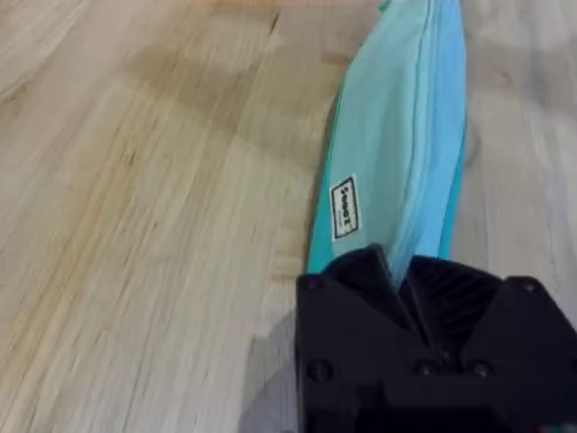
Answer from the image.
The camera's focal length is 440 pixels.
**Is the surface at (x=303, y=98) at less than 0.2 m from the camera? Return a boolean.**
false

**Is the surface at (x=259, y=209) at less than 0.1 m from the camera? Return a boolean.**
false

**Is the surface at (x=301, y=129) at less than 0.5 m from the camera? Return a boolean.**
true

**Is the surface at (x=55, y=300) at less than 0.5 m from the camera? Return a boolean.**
true

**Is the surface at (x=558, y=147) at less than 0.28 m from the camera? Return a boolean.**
false

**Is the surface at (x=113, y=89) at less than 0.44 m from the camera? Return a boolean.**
true

